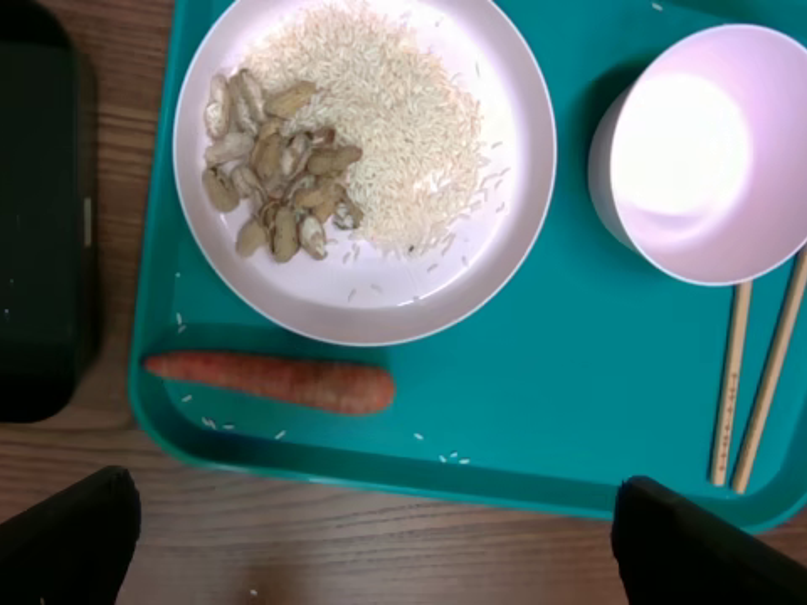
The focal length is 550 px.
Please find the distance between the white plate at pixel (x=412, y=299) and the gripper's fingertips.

8.1 inches

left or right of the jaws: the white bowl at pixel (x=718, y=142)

right

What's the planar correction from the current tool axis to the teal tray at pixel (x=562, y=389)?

right: 4.2 inches, down: 4.5 inches

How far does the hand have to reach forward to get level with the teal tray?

7.7 inches

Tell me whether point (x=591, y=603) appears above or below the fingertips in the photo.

below

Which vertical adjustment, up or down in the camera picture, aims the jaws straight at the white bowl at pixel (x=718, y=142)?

up

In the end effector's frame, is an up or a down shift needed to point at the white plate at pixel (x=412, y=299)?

down

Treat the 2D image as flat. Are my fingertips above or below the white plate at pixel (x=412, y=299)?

below

